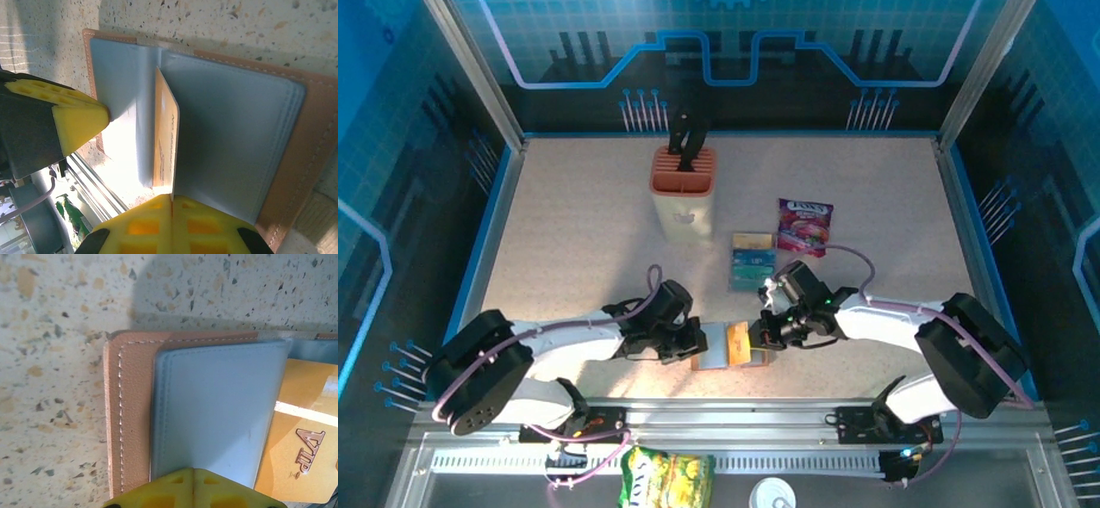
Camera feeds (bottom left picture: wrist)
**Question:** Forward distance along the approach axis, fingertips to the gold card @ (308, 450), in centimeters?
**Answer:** Roughly 3 cm ahead of the tips.

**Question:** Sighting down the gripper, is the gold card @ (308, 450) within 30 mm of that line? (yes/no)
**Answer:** no

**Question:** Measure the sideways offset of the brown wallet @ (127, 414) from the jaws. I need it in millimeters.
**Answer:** Close to 20 mm left.

